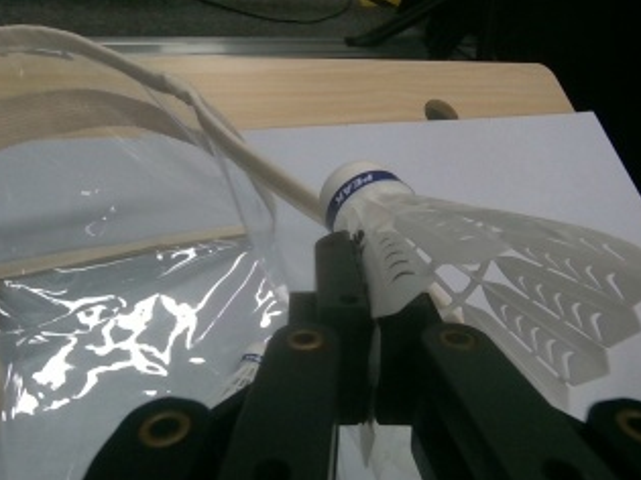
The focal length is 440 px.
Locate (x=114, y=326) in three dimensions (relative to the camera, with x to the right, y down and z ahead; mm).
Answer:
(-142, 60, 299)

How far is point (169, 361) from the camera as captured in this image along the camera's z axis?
303mm

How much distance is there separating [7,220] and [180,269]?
0.122m

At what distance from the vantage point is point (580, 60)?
1127 millimetres

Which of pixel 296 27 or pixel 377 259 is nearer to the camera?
pixel 377 259

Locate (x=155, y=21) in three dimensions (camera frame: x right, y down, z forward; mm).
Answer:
(-469, -622, 1233)

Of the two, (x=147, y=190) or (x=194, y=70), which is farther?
(x=194, y=70)

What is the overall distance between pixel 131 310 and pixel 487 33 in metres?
1.467

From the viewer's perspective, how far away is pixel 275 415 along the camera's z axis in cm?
5.6

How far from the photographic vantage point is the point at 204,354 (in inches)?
12.28

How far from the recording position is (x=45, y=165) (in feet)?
1.057

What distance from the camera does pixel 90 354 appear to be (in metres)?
0.287

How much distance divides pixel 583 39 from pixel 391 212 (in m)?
1.291

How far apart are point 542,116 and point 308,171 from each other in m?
0.356

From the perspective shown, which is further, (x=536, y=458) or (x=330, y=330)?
(x=330, y=330)

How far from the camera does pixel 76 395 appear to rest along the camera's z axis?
0.904ft

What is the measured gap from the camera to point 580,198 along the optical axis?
1.771 feet
